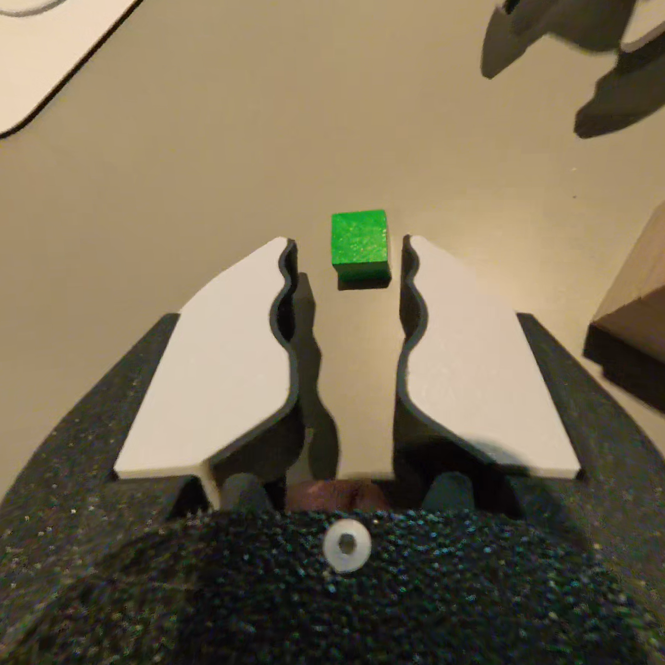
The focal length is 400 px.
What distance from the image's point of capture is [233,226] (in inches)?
6.82

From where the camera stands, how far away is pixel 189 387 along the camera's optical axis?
79 millimetres

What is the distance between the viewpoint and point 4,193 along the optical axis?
0.208 m

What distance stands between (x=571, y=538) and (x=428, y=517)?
20mm

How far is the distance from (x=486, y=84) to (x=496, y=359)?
0.139m

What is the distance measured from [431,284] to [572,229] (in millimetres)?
78

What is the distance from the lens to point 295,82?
180mm

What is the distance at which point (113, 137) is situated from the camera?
0.654ft

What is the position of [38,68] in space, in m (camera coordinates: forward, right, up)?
(0.217, -0.168, 0.153)

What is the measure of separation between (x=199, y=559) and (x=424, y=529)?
0.028 meters

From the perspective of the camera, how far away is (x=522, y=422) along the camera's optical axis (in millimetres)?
72

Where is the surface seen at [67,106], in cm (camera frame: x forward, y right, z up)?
(21.1, -14.5, 12.6)

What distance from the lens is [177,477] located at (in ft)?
0.218

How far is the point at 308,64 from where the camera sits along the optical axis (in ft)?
0.590

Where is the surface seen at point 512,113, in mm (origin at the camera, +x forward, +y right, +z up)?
(151, 76, 92)

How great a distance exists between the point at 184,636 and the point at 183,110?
21.4cm

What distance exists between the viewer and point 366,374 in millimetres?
149
